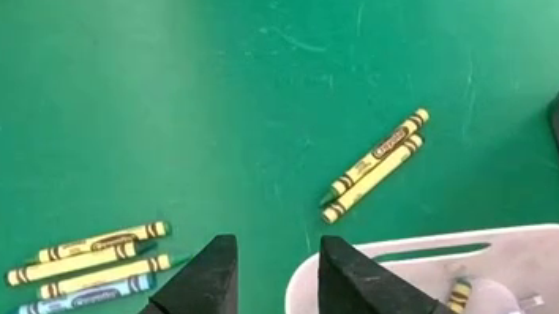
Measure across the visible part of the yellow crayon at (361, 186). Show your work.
Actual span ≈ 7.9 cm
Edge pixels: (324, 219), (420, 138)
Span in pixels = √((420 - 324)² + (219 - 138)²) = 126 px
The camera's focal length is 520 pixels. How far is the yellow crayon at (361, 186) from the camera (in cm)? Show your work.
Distance = focal length × actual span / span in pixels = 520 × 7.9 / 126 = 32.6 cm
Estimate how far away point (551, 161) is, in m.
0.307
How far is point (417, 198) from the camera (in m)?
0.305
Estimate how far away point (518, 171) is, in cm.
30.6
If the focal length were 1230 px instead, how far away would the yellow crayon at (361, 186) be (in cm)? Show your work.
Distance = focal length × actual span / span in pixels = 1230 × 7.9 / 126 = 77.1 cm
